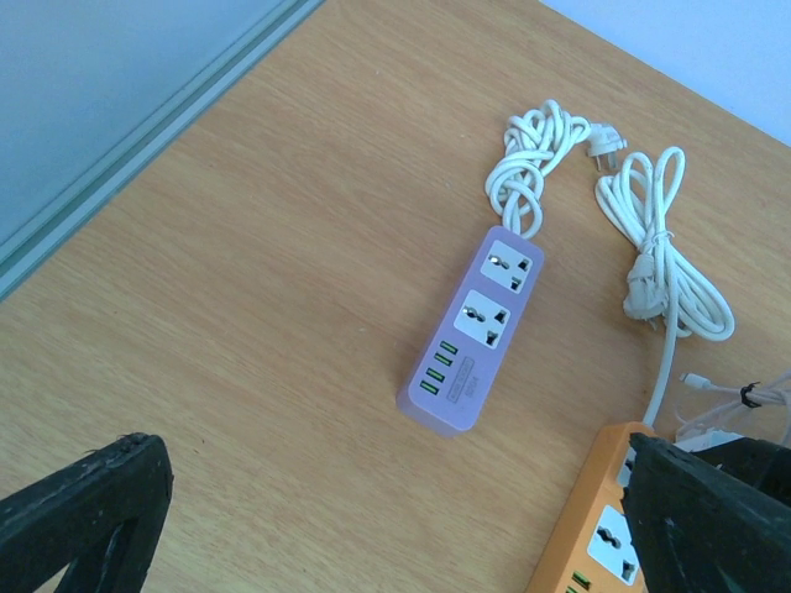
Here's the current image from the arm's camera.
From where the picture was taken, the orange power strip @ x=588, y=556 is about 28.9cm away.
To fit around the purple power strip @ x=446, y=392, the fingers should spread 4.9cm.
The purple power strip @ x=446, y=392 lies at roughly 31.2cm from the camera.
